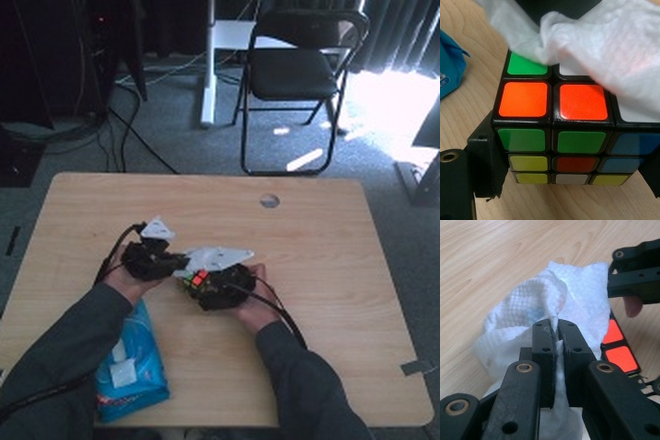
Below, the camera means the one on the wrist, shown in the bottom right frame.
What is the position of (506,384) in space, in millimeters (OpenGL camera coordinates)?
(-14, -17, -63)

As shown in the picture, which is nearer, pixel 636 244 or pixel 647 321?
pixel 647 321

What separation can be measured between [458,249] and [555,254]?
13.6 centimetres

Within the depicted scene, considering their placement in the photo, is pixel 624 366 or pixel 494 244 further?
pixel 494 244

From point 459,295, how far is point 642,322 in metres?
0.223

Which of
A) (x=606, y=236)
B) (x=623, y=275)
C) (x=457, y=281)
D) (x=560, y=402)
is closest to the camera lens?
(x=560, y=402)

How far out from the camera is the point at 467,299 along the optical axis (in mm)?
229

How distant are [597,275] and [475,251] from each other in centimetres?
20.4

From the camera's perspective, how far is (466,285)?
23.8cm

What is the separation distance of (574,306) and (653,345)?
163 millimetres

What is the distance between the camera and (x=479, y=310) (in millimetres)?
224

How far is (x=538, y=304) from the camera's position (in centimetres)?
11.4

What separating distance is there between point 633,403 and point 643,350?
7.66 inches

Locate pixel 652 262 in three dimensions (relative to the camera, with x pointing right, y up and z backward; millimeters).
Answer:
(70, 46, -141)

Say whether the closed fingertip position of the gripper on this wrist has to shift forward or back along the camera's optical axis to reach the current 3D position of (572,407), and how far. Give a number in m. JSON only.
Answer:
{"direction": "back", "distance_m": 0.032}

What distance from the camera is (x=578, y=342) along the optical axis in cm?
8.4

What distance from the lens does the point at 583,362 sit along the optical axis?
7.7 cm

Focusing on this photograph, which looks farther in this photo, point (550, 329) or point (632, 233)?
point (632, 233)

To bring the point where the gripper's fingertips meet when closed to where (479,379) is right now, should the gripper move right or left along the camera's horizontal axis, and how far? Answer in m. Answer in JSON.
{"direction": "left", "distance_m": 0.069}

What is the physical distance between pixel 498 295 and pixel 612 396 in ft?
0.677

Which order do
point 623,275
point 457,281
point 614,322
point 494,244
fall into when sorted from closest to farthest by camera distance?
point 614,322 → point 623,275 → point 457,281 → point 494,244

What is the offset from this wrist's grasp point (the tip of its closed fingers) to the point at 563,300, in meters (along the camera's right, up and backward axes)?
(0.007, 0.025, -0.002)

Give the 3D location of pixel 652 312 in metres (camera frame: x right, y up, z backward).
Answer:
(0.129, 0.023, -0.263)

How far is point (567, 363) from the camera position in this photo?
3.15 inches

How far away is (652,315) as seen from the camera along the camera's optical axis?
0.259m

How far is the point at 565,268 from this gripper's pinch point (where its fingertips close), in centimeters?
5.5

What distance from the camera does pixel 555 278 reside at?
0.121 m
